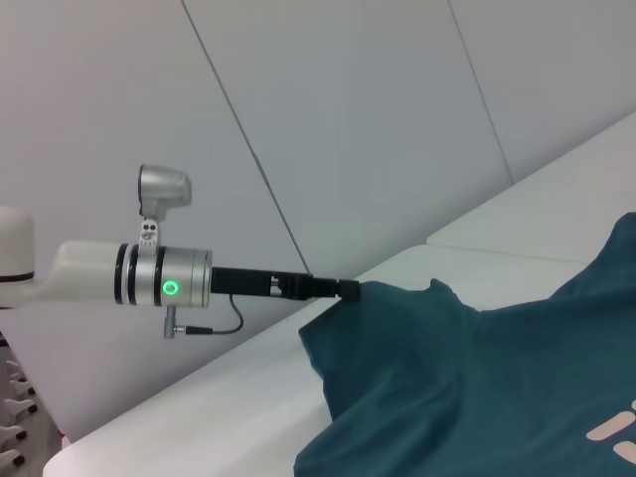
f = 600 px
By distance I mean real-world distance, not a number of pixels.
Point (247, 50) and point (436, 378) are 53.5 cm apart.
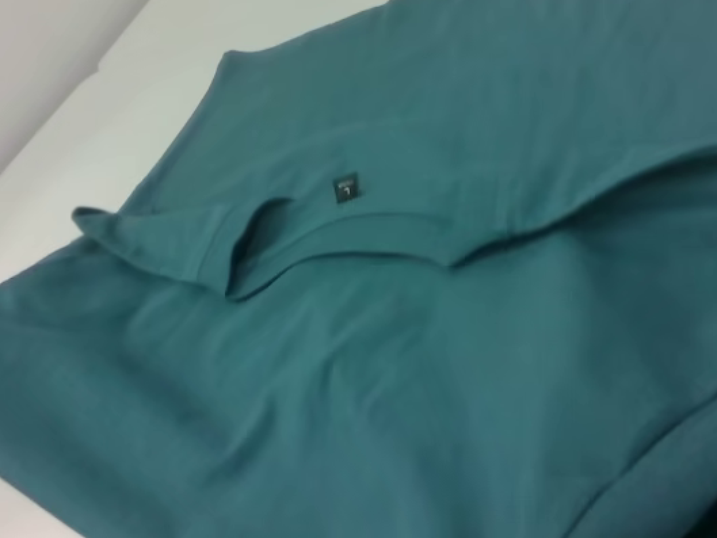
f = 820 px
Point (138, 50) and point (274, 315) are 62.9 cm apart.
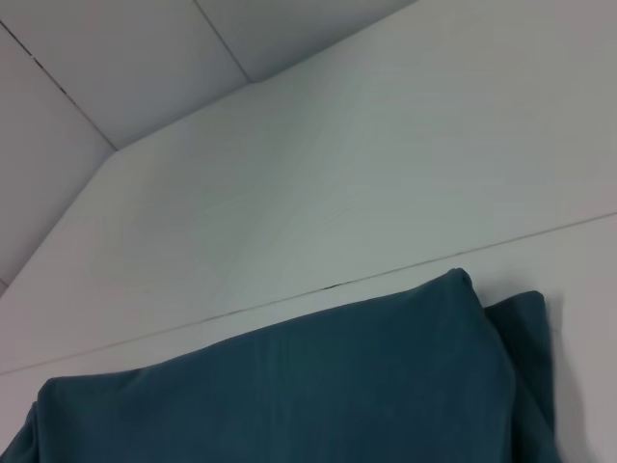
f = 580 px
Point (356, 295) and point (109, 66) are 83.2 cm apart.
